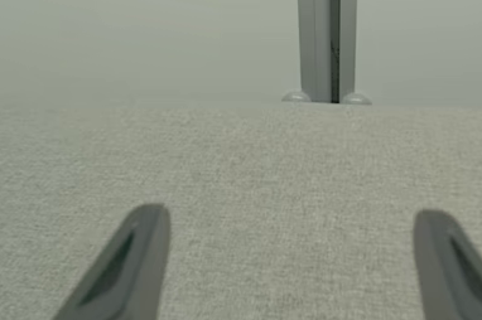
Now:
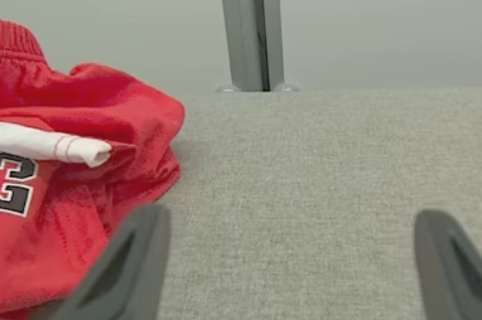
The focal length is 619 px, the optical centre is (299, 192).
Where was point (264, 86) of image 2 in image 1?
[333, 97]
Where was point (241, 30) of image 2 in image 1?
[315, 37]
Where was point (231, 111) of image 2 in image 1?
[315, 123]
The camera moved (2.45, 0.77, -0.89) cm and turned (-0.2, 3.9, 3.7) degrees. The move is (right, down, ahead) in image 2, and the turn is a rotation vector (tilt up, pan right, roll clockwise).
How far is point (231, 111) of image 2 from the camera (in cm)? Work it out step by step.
In image 1: (315, 123)
Lens distortion: small
Corrected for the turn = (315, 123) rotated by (0.2, -3.9, -3.7) degrees = (268, 121)
Shift in x = 268 - 231 = 37 px
Pixels from centre = 268 - 299 = -31 px
Depth = (focal length × move right - pixels from centre × move ahead) / shift = (619 × 2.45 - (-31) × (-0.89)) / 37 = (1516.55 - 27.59) / 37 = 1488.96 / 37 = 40.2 cm
